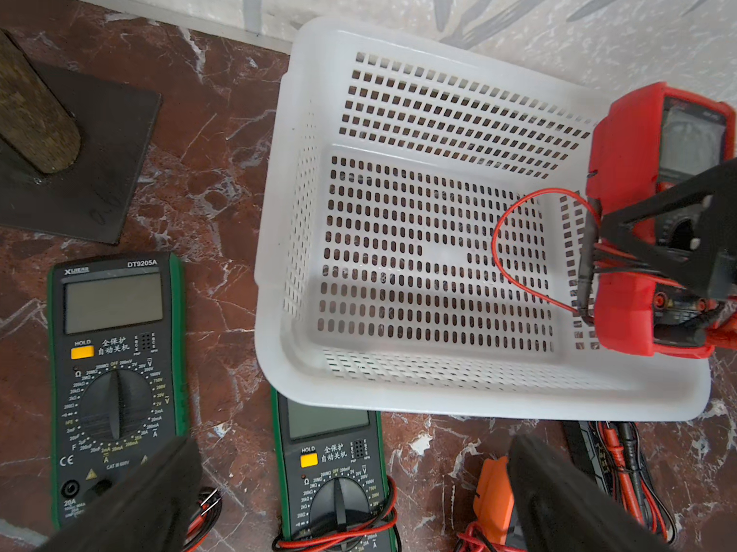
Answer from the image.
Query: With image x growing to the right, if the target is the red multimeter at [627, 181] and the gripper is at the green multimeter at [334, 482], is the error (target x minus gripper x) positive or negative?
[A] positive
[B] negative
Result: [A]
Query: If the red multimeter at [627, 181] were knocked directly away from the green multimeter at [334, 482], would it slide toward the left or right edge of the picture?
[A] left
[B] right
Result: [B]
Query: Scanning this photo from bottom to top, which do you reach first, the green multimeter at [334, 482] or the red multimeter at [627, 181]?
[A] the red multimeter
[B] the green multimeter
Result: [B]
